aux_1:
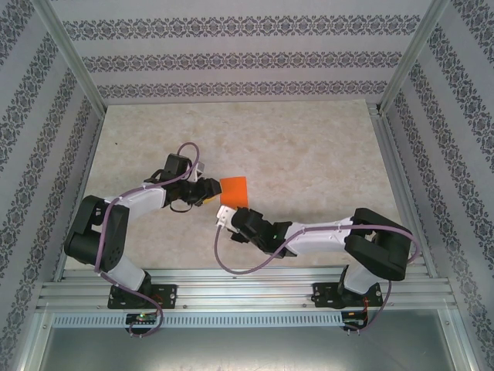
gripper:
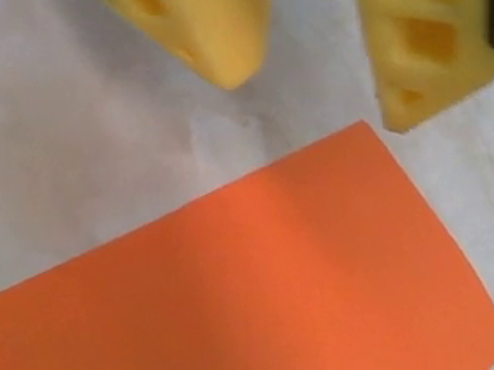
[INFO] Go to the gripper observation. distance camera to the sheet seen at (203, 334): 0.18m
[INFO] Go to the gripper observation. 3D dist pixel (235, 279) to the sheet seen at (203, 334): 0.02m
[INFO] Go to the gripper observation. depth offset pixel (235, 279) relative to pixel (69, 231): 0.03m
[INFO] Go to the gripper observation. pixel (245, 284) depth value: 0.20m
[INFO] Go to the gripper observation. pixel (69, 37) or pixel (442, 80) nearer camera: pixel (442, 80)
